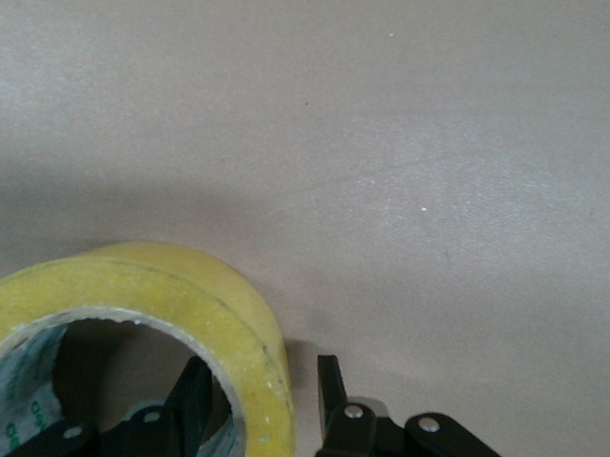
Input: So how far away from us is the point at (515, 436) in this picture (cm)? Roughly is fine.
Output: 18 centimetres.
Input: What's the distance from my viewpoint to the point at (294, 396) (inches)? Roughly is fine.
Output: 7 inches.
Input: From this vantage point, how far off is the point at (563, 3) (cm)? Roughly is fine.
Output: 17 centimetres.
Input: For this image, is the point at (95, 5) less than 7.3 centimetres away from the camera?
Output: No.
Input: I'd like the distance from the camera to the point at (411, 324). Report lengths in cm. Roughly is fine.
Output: 17 centimetres.
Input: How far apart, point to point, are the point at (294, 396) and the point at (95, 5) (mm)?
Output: 171 millimetres.
